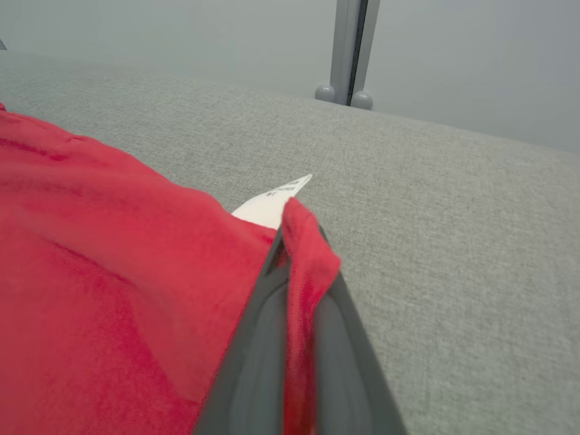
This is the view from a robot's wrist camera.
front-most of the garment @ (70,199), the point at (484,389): the point at (484,389)
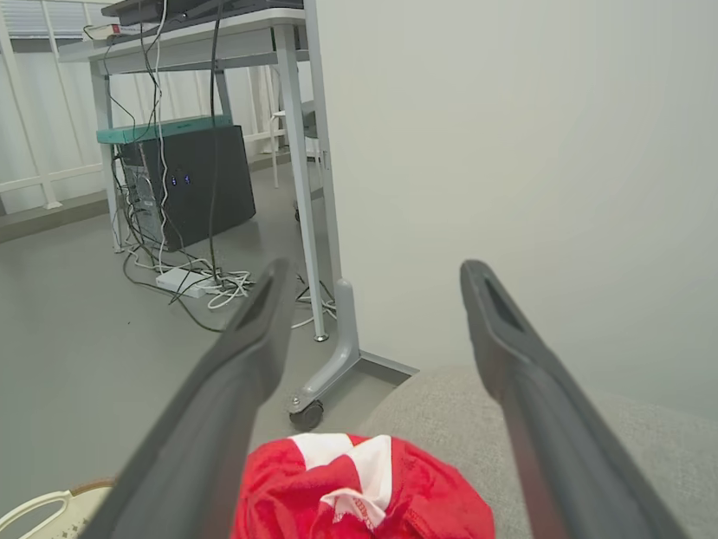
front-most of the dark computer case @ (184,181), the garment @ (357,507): the garment
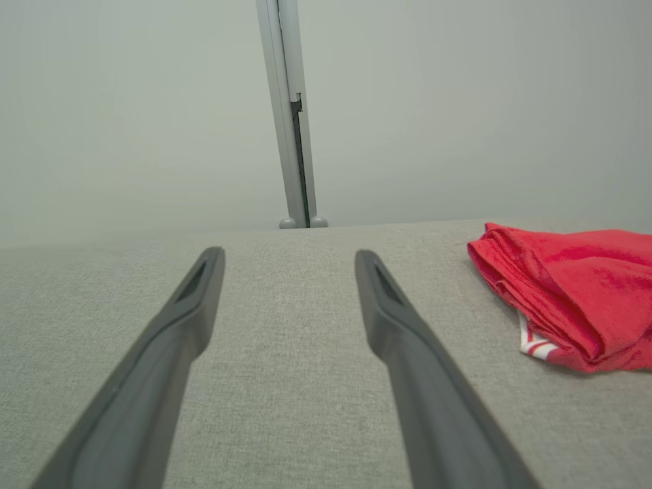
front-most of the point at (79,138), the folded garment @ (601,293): the folded garment @ (601,293)
